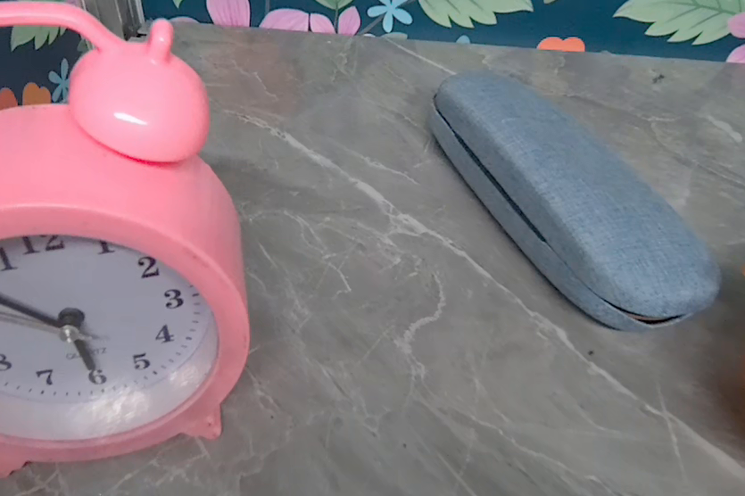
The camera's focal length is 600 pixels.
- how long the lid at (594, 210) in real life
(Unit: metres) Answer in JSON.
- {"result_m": 0.157}
